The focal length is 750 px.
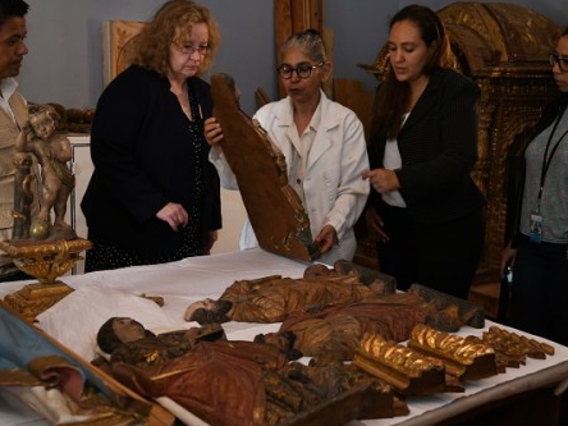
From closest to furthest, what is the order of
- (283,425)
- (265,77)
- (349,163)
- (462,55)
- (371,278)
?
1. (283,425)
2. (371,278)
3. (349,163)
4. (462,55)
5. (265,77)

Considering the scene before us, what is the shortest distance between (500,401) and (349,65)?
5245mm

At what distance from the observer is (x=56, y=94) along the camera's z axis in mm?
5308

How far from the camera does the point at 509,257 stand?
3.21 metres

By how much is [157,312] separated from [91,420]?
0.70m

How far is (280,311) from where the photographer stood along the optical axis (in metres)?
2.13

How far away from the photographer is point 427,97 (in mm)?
2990

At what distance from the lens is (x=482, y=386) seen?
5.79 ft

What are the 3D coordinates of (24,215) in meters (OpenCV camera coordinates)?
(-0.77, 0.01, 2.21)

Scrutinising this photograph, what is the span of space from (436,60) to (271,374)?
6.10 feet

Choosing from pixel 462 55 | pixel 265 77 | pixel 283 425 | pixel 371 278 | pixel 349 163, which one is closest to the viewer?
pixel 283 425

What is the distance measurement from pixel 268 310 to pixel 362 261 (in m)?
3.95

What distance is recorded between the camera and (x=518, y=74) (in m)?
4.81

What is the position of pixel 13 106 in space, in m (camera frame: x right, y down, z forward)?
(-0.95, -0.37, 2.62)

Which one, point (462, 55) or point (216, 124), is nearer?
point (216, 124)

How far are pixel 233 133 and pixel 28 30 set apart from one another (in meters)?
3.00

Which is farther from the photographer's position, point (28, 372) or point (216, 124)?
point (216, 124)

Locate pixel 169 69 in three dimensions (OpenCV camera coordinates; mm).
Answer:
(-446, -558, 2904)

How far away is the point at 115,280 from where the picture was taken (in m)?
2.51

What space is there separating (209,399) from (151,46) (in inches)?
67.9

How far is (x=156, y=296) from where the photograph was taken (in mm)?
2325

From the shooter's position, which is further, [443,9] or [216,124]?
[443,9]

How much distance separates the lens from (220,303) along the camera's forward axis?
2.17 m
